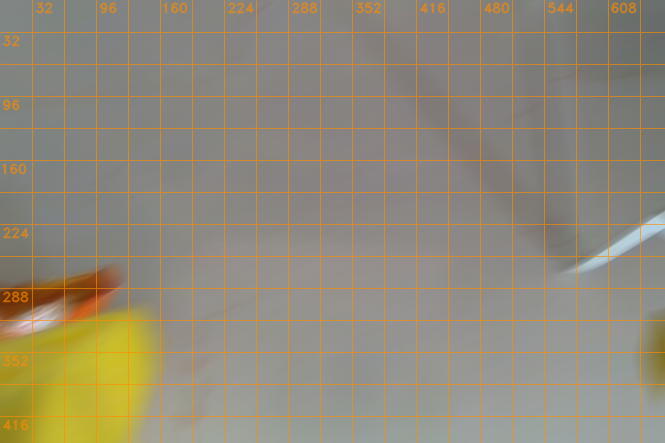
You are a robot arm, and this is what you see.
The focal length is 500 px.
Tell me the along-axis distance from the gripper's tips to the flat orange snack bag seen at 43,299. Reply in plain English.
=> 92 millimetres forward.
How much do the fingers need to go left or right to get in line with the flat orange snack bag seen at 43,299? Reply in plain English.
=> Something like 151 millimetres left.
